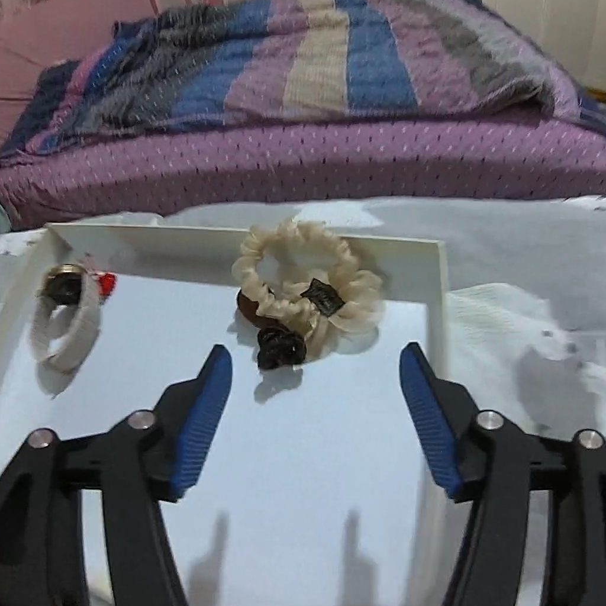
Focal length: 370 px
1. If a gripper can open just wide enough to grasp the black scrunchie at (x=281, y=347), can it open wide enough to grasp the cream ruffled scrunchie at (x=360, y=288)?
no
2. Which would leave less of the scene visible when the robot holds it up to its camera, the black scrunchie at (x=281, y=347) or the cream ruffled scrunchie at (x=360, y=288)?
the cream ruffled scrunchie
